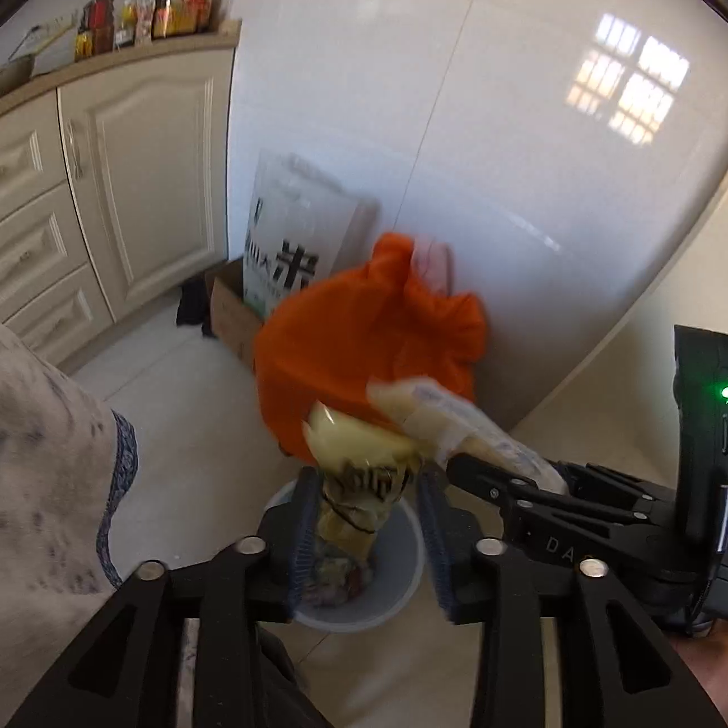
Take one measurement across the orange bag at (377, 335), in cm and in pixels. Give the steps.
Real size ≈ 36.3 cm
Opposite edges: (257, 382), (476, 298)
Size in pixels = √((476 - 257)² + (382 - 298)²) = 235 px
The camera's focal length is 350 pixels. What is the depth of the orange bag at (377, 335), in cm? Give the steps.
Depth = focal length × real size / size in pixels = 350 × 36.3 / 235 = 54.1 cm
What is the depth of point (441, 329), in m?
0.535
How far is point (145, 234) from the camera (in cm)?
70.1
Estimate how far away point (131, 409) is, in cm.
76.4
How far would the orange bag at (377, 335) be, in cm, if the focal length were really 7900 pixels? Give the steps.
Depth = focal length × real size / size in pixels = 7900 × 36.3 / 235 = 1220.3 cm
